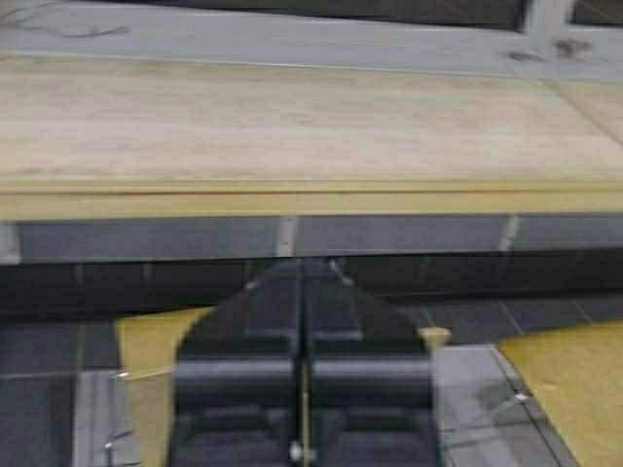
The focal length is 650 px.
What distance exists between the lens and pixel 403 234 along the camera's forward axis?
6.150ft

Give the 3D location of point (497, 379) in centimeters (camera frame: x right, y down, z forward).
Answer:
(52.5, 36.8, 184.2)

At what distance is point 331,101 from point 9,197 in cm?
77.9

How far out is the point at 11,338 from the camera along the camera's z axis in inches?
65.51

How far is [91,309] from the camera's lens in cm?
178.5

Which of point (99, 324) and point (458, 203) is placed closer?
point (458, 203)

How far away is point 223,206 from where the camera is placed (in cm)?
116.0

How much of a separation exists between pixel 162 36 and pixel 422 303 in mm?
1106

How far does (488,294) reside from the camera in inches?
84.08

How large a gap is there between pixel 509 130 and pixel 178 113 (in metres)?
0.79

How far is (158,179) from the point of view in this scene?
1.17 metres

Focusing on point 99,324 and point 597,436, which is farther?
point 99,324

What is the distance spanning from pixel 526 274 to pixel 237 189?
4.178 feet

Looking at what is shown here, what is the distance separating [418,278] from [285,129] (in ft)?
2.59

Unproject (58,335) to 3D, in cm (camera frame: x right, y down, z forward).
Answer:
(-67.7, 22.1, 169.6)

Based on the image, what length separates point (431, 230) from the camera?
74.41 inches

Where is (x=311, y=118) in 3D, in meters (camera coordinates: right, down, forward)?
(-0.006, -0.305, 1.462)

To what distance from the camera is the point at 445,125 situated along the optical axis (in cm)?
153.1

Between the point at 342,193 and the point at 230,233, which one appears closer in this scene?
the point at 342,193

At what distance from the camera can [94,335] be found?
5.619 feet

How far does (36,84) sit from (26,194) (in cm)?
42.2
